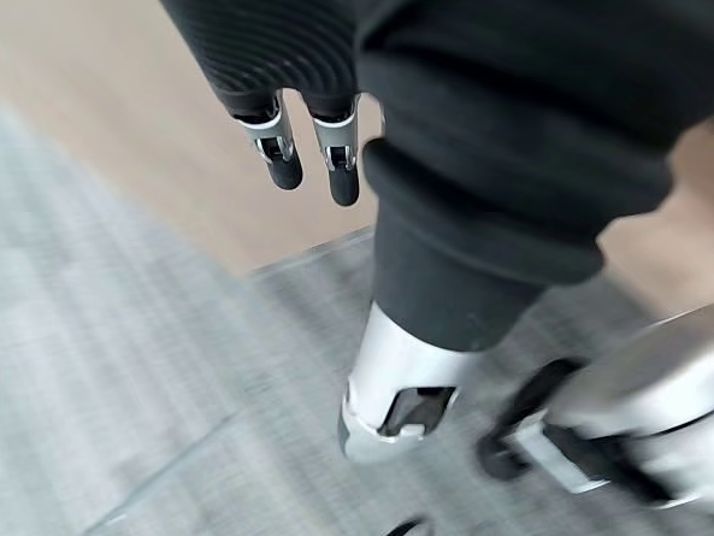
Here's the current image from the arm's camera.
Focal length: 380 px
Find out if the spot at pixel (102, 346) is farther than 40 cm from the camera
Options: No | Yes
Yes

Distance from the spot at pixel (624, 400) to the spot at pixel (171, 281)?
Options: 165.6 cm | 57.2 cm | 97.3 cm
57.2 cm

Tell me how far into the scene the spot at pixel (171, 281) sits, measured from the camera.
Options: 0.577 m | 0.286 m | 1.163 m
0.577 m

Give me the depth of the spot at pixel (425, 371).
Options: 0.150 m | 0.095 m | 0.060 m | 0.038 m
0.095 m

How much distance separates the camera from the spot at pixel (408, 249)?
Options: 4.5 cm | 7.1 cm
7.1 cm

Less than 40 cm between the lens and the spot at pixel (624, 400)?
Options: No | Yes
Yes

